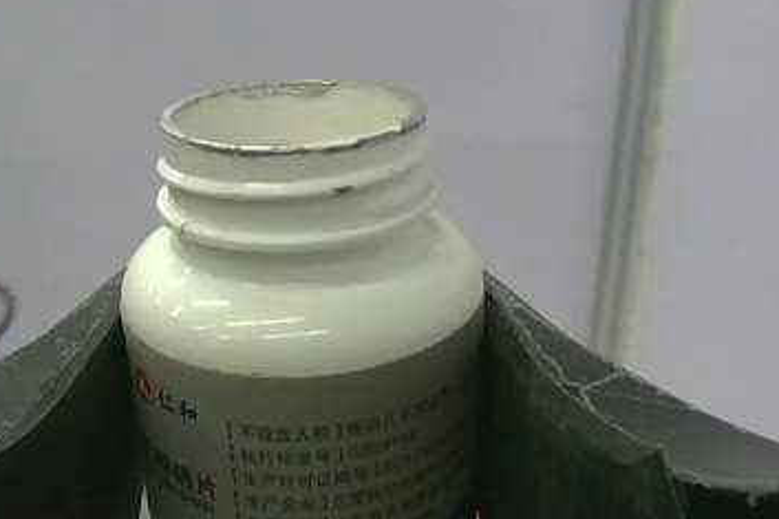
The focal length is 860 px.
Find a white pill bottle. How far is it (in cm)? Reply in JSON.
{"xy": [305, 297], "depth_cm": 10.3}
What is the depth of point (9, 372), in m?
0.10
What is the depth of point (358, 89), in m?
0.12
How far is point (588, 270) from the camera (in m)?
0.96
